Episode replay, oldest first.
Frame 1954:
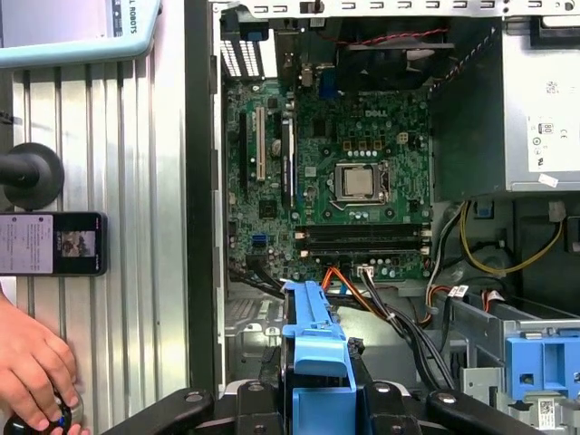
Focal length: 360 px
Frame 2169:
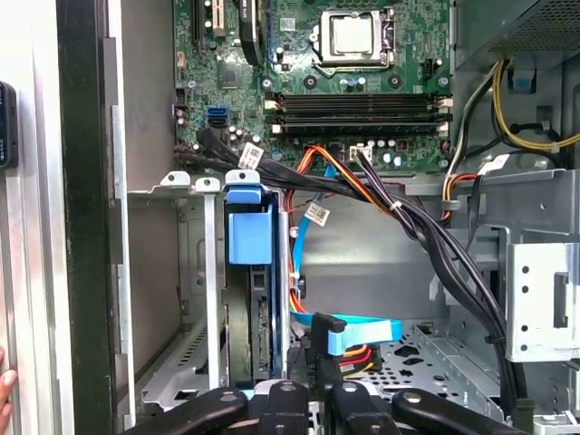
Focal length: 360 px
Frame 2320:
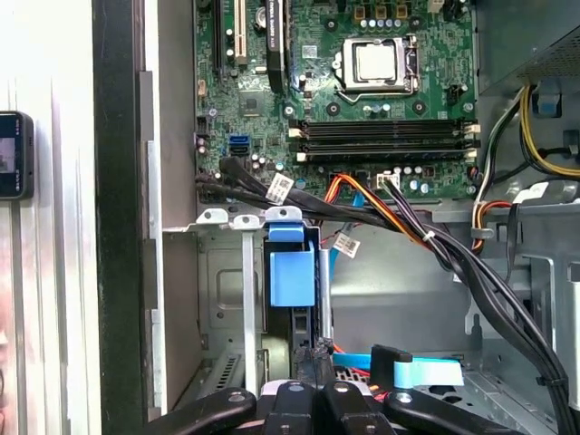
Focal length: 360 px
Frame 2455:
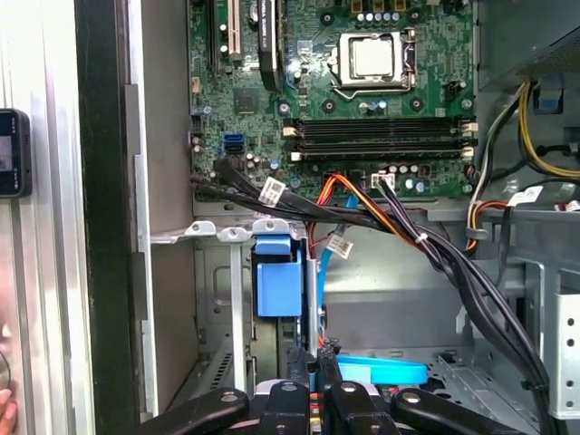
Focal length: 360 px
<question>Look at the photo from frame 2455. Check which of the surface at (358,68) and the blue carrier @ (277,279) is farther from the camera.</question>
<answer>surface at (358,68)</answer>
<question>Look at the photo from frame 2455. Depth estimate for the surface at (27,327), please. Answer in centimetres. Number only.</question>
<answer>33.9</answer>
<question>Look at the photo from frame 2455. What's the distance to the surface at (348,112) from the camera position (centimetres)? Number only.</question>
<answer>30.7</answer>
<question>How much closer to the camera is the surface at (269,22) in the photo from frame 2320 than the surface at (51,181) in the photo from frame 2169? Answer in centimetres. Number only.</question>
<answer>9.5</answer>
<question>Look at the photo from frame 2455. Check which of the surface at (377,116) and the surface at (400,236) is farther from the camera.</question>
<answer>surface at (377,116)</answer>
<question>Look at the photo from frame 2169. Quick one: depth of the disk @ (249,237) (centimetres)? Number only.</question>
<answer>18.3</answer>
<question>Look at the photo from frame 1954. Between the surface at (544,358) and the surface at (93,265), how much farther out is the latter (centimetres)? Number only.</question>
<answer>15.8</answer>
